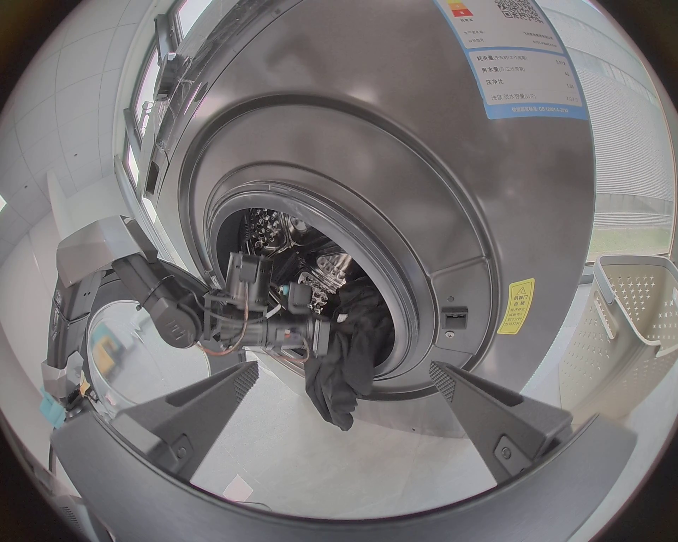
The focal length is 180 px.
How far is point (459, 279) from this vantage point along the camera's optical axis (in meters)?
0.115

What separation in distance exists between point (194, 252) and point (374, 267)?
32.5 cm

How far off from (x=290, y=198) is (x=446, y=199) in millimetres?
109

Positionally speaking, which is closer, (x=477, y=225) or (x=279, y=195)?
(x=477, y=225)

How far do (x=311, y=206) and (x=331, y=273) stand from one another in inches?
18.03

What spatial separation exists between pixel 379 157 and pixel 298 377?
18.78 inches

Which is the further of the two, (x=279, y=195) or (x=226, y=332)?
(x=226, y=332)

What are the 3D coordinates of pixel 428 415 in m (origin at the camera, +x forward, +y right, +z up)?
(0.256, 0.159, -0.260)

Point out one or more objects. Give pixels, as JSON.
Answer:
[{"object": "black garment", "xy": [349, 353]}]

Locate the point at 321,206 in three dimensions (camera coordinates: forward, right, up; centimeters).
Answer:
(12.9, -1.3, 4.6)

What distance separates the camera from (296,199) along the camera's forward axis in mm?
134

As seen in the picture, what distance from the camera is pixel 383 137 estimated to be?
0.277 feet

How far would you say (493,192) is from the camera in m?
0.074

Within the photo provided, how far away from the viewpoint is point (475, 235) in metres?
0.092

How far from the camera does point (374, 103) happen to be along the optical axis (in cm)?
7.4

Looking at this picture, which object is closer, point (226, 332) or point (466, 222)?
point (466, 222)

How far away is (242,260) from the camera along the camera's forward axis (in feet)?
0.637

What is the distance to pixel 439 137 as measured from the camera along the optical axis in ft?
0.235
